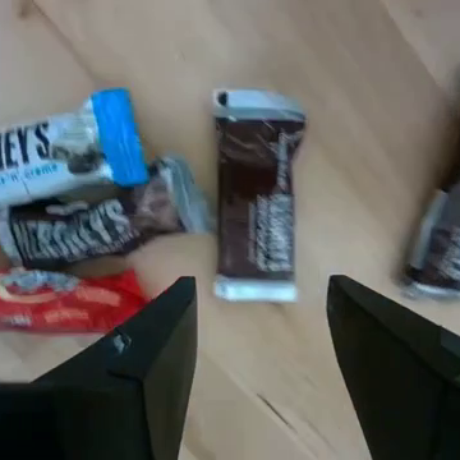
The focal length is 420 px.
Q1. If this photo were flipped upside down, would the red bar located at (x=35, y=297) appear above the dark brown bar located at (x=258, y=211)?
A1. yes

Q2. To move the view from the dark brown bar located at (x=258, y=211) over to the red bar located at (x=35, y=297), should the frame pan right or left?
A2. left

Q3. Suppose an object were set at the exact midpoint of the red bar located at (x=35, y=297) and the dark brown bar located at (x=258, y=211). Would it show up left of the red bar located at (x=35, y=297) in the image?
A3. no

